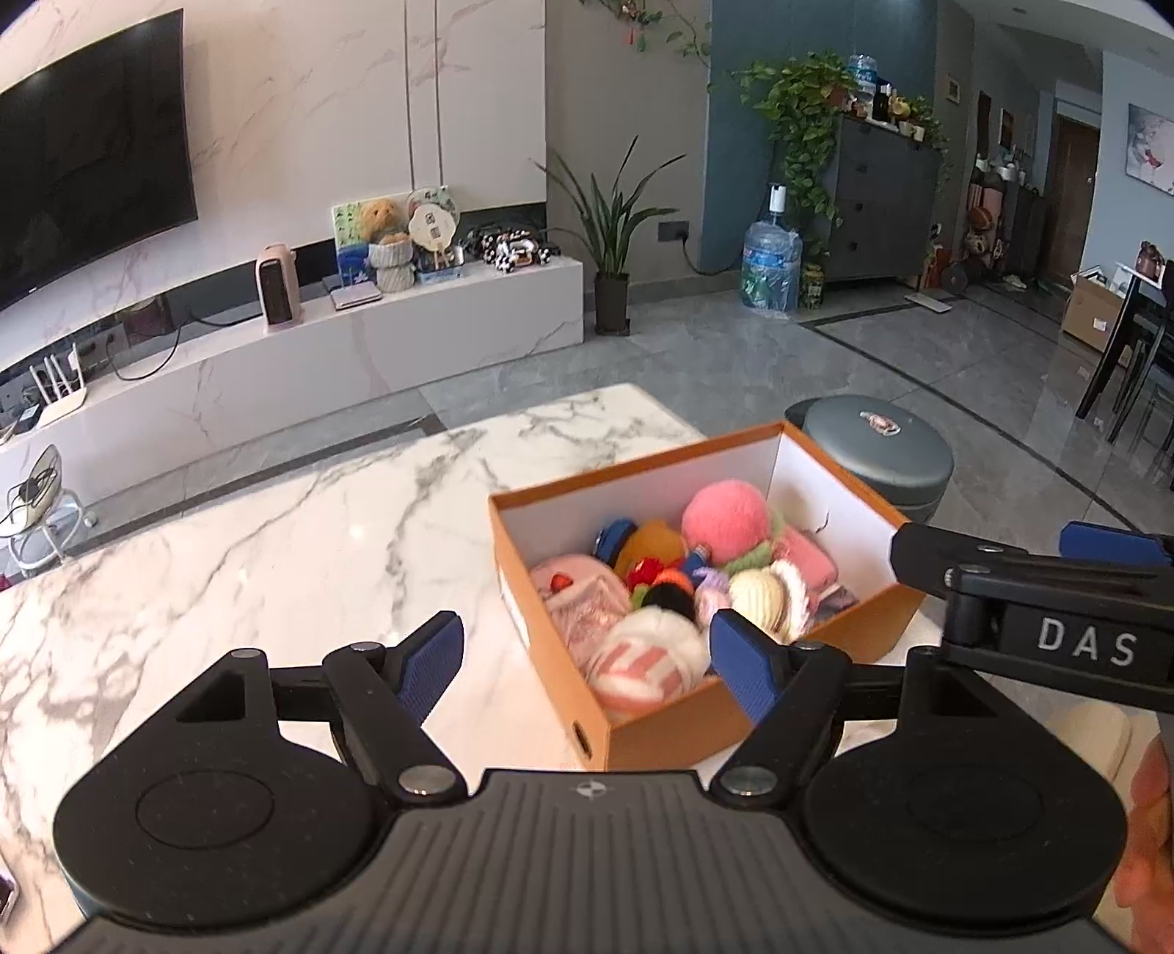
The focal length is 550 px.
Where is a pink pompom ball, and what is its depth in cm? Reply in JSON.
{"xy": [725, 519], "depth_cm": 44.6}
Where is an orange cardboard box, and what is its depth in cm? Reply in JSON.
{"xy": [661, 738], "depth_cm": 29.2}
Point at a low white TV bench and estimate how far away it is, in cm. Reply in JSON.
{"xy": [294, 353], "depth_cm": 138.0}
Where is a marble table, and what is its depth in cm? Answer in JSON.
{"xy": [294, 551], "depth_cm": 51.8}
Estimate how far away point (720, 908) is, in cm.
4.0
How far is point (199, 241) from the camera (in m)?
1.227
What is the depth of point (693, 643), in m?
0.334
